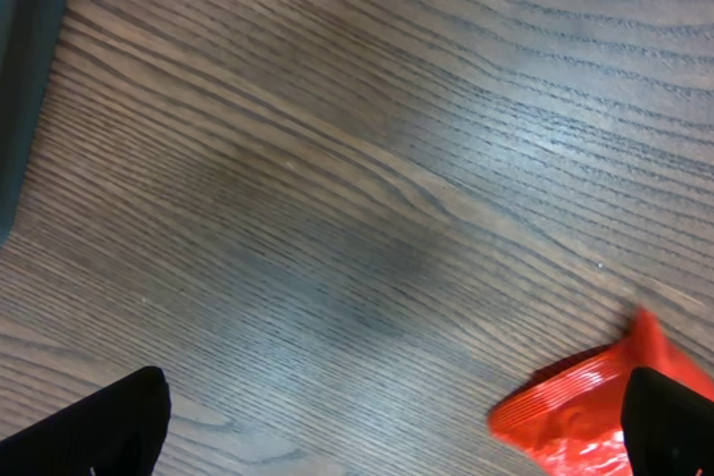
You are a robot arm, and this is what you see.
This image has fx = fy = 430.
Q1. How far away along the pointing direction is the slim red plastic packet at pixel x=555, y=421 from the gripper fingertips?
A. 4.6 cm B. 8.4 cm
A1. B

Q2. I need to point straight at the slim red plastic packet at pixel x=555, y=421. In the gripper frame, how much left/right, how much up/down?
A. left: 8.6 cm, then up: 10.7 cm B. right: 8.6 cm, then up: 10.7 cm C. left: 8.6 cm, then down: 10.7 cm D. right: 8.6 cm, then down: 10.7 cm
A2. D

